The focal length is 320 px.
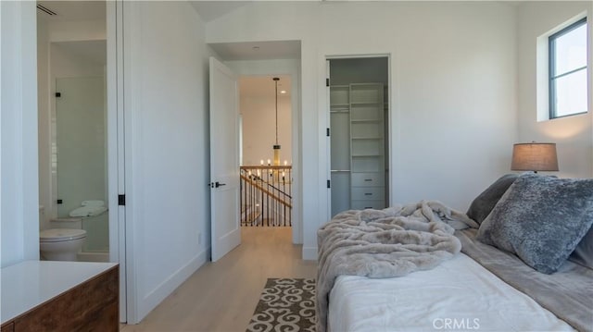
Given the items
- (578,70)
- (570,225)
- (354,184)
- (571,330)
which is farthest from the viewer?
(354,184)

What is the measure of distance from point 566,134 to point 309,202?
252cm

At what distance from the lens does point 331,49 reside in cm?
364

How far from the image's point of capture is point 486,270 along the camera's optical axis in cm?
133

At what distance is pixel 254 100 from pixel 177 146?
5.76 m

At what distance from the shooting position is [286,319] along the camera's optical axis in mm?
2225

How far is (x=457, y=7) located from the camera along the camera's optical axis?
354 cm

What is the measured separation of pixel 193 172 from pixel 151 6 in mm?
1565

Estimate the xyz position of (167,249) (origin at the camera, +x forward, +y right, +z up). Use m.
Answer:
(2.72, -1.10, -0.71)

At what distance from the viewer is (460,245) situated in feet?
5.00

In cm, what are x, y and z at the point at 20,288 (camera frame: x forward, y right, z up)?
(108, -94, -42)

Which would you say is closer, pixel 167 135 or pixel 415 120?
pixel 167 135

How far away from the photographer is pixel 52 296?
3.39 ft

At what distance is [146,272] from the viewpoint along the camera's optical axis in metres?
2.38

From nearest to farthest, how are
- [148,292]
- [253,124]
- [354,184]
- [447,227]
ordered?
1. [447,227]
2. [148,292]
3. [354,184]
4. [253,124]

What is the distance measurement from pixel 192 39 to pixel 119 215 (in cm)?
205

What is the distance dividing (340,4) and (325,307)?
131 inches

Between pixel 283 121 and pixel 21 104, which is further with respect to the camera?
pixel 283 121

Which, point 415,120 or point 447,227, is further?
point 415,120

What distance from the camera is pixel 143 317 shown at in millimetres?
2291

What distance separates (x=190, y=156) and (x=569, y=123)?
140 inches

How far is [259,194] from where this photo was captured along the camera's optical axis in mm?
6953

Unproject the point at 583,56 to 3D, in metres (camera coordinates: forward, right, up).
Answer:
(2.76, 2.49, 0.95)
